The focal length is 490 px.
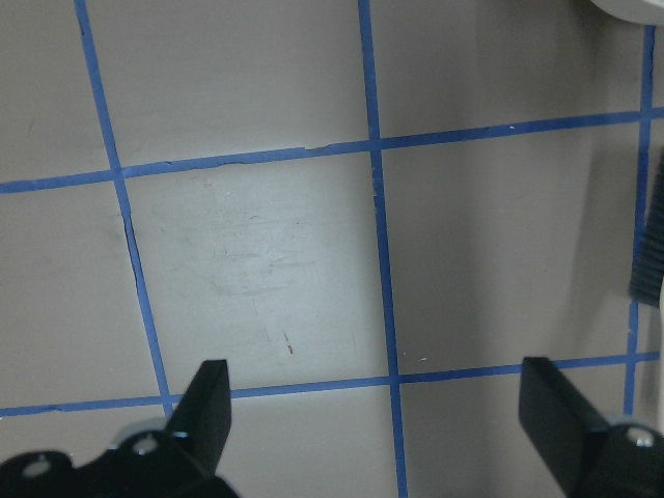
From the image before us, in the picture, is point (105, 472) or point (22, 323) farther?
point (22, 323)

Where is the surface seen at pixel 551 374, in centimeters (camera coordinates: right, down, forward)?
(5.6, 3.4, 12.9)

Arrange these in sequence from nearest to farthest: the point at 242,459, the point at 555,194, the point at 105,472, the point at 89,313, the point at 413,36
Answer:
1. the point at 105,472
2. the point at 413,36
3. the point at 555,194
4. the point at 89,313
5. the point at 242,459

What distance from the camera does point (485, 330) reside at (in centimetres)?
48.2

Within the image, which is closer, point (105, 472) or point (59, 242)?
point (105, 472)

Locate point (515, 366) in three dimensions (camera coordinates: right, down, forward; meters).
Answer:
(0.177, 0.121, 0.491)

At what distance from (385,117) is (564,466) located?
1.176 ft

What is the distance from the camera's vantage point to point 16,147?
441mm

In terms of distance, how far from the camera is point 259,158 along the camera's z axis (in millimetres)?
441

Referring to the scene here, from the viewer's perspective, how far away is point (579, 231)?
1.495 ft

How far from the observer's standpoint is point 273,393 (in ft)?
1.650

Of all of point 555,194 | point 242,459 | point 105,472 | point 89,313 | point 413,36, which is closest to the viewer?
point 105,472

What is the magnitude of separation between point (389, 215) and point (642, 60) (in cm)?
25.4

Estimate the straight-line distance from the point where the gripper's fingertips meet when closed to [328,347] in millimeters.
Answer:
336

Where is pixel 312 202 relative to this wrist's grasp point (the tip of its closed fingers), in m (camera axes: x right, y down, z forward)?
(-0.037, -0.080, 0.293)

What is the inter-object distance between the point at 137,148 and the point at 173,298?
0.146 metres

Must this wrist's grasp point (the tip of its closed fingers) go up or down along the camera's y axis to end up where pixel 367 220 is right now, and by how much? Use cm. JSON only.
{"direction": "up", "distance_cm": 6.4}

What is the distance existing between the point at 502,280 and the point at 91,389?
43.2 centimetres

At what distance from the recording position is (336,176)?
17.54 inches

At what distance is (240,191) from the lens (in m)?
0.450

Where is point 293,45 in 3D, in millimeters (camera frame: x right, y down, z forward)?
(-41, -174, 417)

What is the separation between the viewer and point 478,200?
0.450 m

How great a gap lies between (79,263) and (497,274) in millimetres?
404

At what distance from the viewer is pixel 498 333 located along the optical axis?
48.3cm

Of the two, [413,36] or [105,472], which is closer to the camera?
[105,472]

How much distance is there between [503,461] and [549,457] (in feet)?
1.474

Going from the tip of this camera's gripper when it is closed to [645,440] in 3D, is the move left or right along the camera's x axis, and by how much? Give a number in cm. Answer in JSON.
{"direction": "right", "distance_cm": 4.9}
